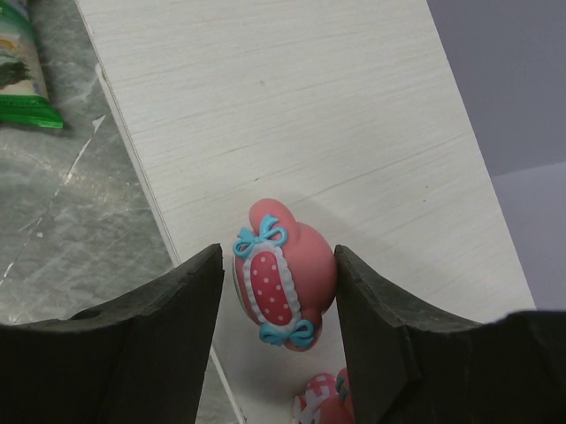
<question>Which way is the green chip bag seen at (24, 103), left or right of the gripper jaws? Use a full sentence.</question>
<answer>Compared with the jaws, the green chip bag seen at (24, 103) is off to the left.</answer>
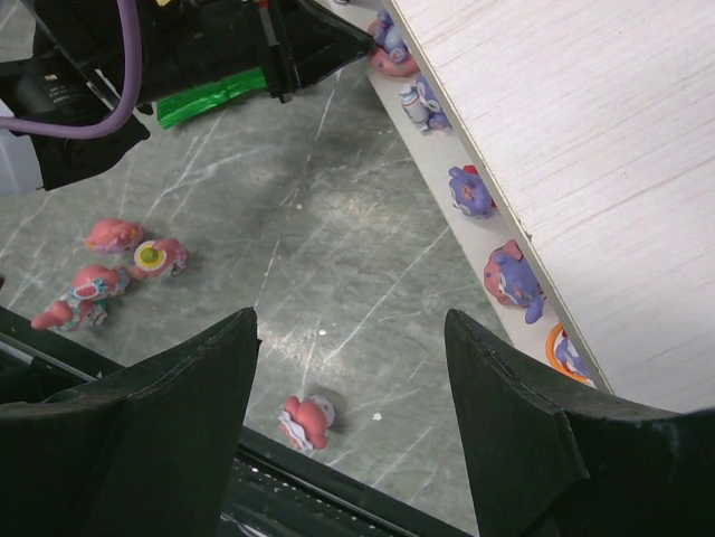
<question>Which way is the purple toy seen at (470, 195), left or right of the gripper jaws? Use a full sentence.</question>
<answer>Compared with the jaws, the purple toy seen at (470, 195) is off to the right.</answer>
